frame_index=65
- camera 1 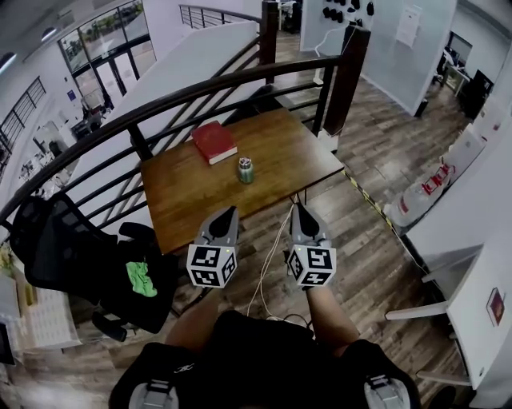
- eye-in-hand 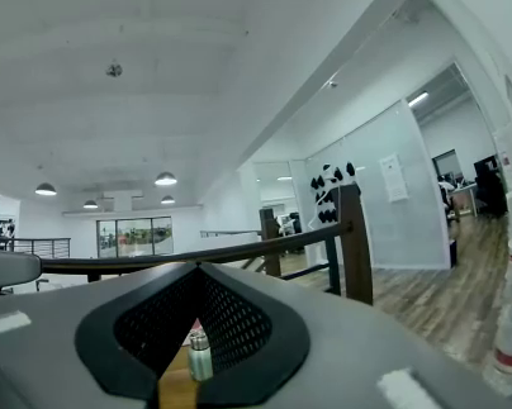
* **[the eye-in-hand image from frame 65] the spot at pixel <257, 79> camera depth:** 2.0m
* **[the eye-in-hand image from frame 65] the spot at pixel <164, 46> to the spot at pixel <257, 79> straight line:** 1.4m
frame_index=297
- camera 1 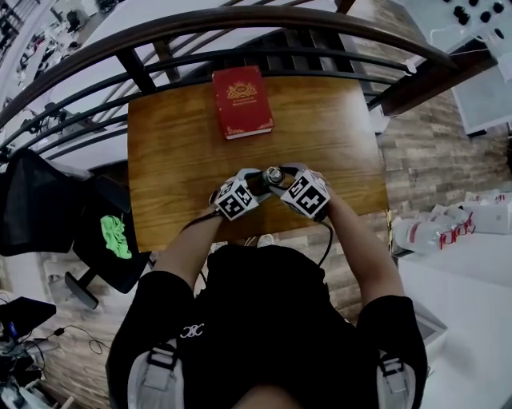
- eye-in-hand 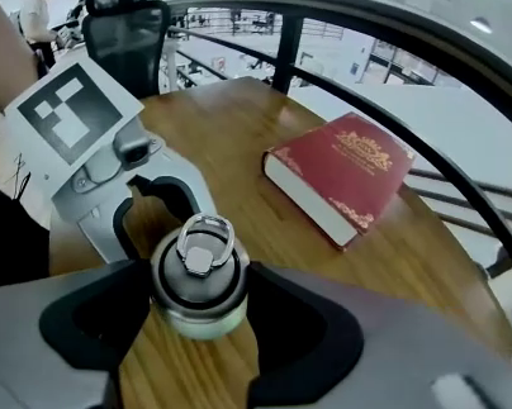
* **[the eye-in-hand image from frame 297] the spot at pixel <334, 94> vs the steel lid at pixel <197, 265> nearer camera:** the steel lid at pixel <197, 265>
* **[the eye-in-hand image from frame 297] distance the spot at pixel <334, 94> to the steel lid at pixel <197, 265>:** 0.6m
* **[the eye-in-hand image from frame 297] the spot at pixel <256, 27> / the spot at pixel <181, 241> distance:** 6.2m
